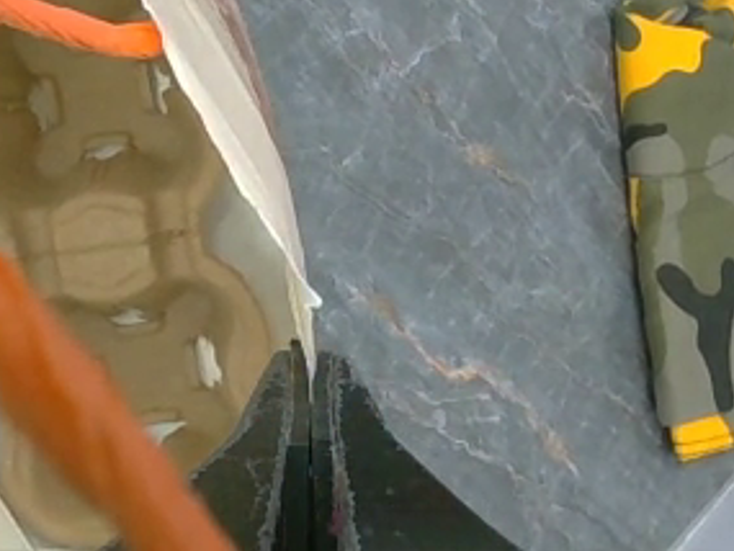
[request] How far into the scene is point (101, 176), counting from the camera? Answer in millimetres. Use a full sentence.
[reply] The camera is separated from point (101, 176) by 367 millimetres.
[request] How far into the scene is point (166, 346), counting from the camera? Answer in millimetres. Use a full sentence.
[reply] The camera is separated from point (166, 346) by 382 millimetres.
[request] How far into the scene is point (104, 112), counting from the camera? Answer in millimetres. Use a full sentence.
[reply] The camera is separated from point (104, 112) by 371 millimetres.
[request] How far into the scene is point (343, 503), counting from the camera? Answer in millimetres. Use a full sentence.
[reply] The camera is separated from point (343, 503) by 91 millimetres.
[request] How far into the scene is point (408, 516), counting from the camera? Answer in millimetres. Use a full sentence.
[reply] The camera is separated from point (408, 516) by 88 millimetres.
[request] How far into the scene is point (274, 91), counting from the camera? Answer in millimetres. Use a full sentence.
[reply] The camera is separated from point (274, 91) by 460 millimetres.
